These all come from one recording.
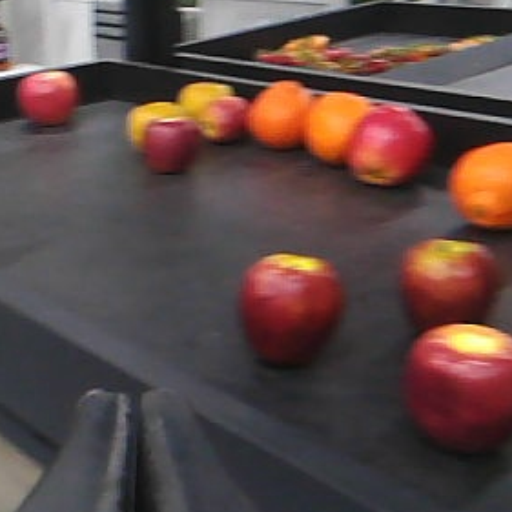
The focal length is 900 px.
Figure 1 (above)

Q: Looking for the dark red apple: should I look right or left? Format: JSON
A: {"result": "left"}
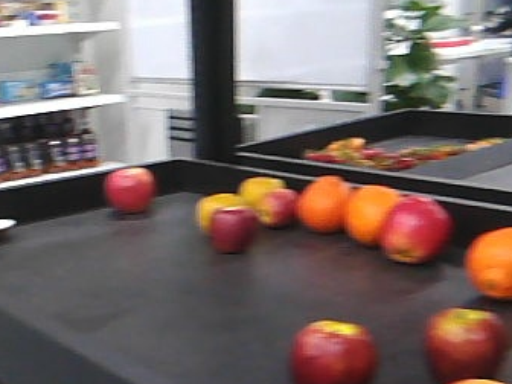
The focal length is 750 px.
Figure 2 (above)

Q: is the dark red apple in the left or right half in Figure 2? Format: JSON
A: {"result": "left"}
